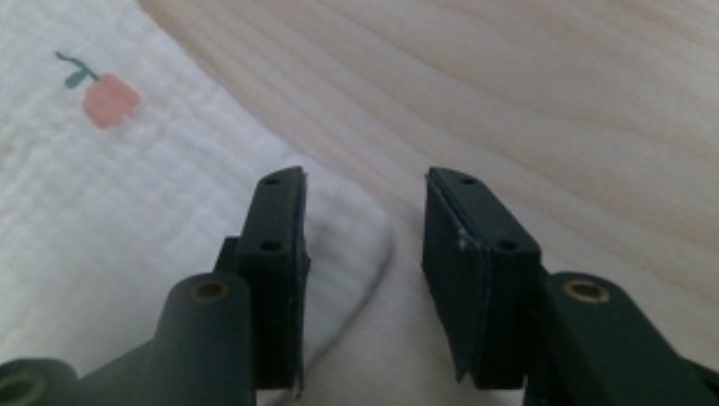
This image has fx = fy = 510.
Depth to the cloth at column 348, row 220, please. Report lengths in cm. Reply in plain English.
The cloth at column 348, row 220 has a depth from the camera of 11.9 centimeters.
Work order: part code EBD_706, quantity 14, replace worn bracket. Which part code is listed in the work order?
The part code listed is EBD_706.
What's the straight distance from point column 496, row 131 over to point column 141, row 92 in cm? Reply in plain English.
Straight-line distance, point column 496, row 131 to point column 141, row 92: 9.4 centimeters.
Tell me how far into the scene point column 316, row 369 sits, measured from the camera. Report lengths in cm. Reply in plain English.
The image puts point column 316, row 369 at a depth of 10.7 centimeters.
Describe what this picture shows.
Two dark gripper jaws are held open over the rounded corner of a white textured cloth with a small pinkish print, on a light wood-grain surface.
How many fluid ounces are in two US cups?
There are 16 US fluid ounces in two US cups.
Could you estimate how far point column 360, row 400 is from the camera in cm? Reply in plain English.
The depth of point column 360, row 400 is 10.5 centimeters.
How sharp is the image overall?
The image is rather soft and slightly blurry.
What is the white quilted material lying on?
It is lying on a pale surface with a wood grain.
